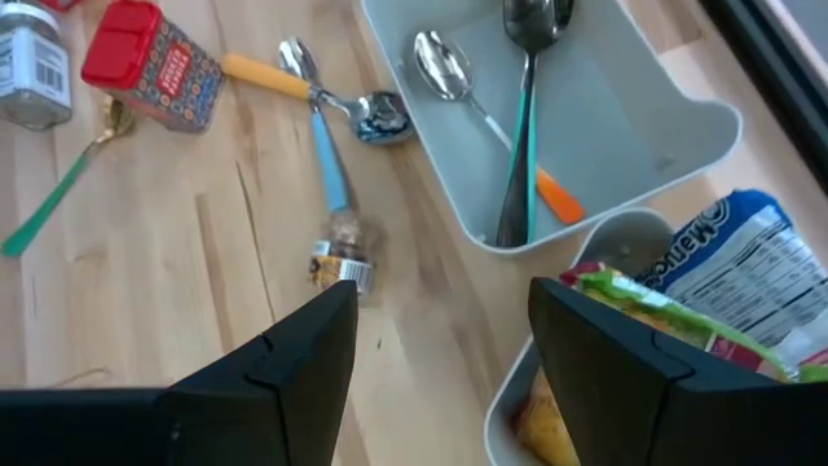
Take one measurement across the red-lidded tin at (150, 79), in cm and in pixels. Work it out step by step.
Real size ≈ 6.7 cm
Opposite edges: (134, 108), (178, 29)
Size in the image = √((178 - 134)² + (108 - 29)²) = 90 px
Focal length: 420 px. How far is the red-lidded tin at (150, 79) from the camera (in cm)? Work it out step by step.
Distance from the camera = focal length · real size / size in the image = 420 · 6.7 / 90 = 31.3 cm
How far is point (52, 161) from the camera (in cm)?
38.6
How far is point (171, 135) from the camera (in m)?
0.36
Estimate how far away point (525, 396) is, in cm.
20.4
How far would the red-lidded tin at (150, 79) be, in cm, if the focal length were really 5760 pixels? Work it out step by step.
Distance from the camera = focal length · real size / size in the image = 5760 · 6.7 / 90 = 428.8 cm
